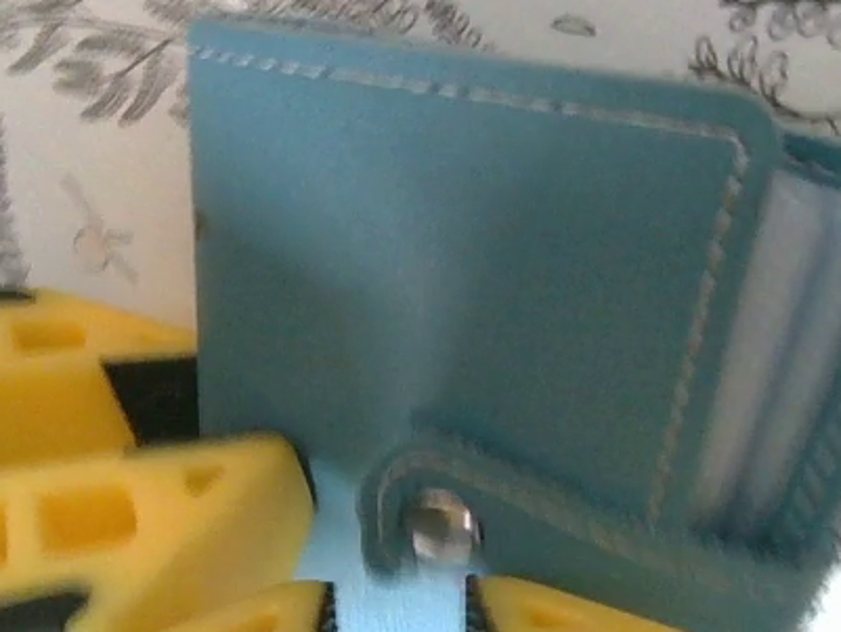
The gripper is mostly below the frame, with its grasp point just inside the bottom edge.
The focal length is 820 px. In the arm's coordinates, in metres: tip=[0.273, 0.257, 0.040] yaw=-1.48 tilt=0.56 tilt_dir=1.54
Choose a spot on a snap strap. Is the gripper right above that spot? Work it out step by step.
Snap strap: at (439, 525)
Where the gripper would land: (437, 575)
Offset right in the image ≈ 0.001 m
Offset up in the image ≈ 0.008 m
Image right, in the arm's axes = (cos(yaw), sin(yaw)) = (cos(-1.48), sin(-1.48)) = (0.091, -0.996)
Image up, in the arm's axes = (-sin(yaw), cos(yaw)) = (0.996, 0.091)
Move = offset right × image right + offset up × image up = 0.001 × (0.091, -0.996) + 0.008 × (0.996, 0.091) = (0.008, 0.000) m
Goal = tip + move = (0.273, 0.257) + (0.008, 0.000) = (0.281, 0.257) m
Length of the move = √(0.008² + 0.000²) = 0.008 m
Lined up (within 0.02 m)? 0.008 < 0.02, so yes
